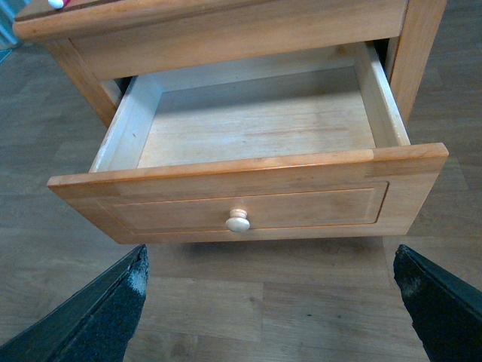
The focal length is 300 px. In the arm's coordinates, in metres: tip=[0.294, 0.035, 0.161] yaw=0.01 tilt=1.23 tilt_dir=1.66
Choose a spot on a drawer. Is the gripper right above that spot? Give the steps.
Drawer: at (248, 196)
Spot straight below the gripper: below the picture
Offset right in the picture ≈ -0.031 m
Offset up in the picture ≈ 0.128 m
Picture right, in the arm's axes = (cos(yaw), sin(yaw)) = (cos(0.01), sin(0.01)) = (1.000, 0.010)
Picture up, in the arm's axes = (-sin(yaw), cos(yaw)) = (-0.010, 1.000)
Move = offset right · picture right + offset up · picture up = -0.031 · (1.000, 0.010) + 0.128 · (-0.010, 1.000) = (-0.032, 0.128) m
Goal = tip + move = (0.294, 0.035) + (-0.032, 0.128) = (0.262, 0.163) m
Distance to move = √((-0.032)² + 0.128²) = 0.132 m
Lined up (within 0.02 m)? 0.132 ≥ 0.02, so no
